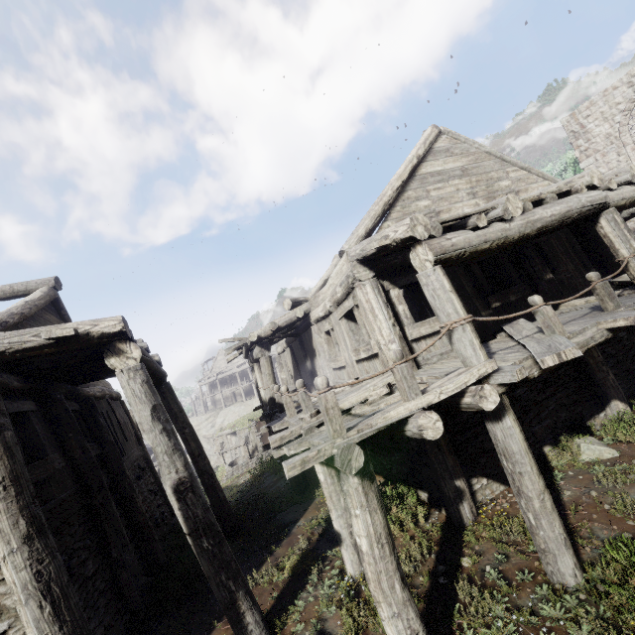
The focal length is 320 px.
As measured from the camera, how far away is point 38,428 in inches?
233

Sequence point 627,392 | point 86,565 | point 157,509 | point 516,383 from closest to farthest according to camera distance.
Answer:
point 516,383 → point 86,565 → point 627,392 → point 157,509

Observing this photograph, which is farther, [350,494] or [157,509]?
[157,509]

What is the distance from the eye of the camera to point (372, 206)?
8.19 metres

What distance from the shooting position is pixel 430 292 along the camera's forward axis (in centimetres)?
511

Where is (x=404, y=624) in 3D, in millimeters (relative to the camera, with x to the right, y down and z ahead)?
(945, 3344, 3457)

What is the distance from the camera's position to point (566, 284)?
29.1 ft

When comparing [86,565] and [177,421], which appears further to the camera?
[177,421]

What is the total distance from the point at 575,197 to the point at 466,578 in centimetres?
712

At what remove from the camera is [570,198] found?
6363 mm

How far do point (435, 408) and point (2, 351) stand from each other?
669cm

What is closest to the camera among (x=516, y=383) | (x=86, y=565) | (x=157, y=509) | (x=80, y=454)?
(x=516, y=383)

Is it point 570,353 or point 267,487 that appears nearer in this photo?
point 570,353

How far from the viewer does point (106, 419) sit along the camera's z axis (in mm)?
10141

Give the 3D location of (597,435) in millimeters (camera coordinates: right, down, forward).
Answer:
(6369, 2672, 7215)

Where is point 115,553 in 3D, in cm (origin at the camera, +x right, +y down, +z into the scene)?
(-410, 478, 645)

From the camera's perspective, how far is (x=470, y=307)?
7.68m

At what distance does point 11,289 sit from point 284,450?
30.2 feet

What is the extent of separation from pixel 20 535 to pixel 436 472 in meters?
6.59

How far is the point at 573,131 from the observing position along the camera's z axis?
18.9 m

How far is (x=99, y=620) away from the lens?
208 inches

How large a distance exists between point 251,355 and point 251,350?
782 mm

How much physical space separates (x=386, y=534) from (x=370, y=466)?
2.39 feet
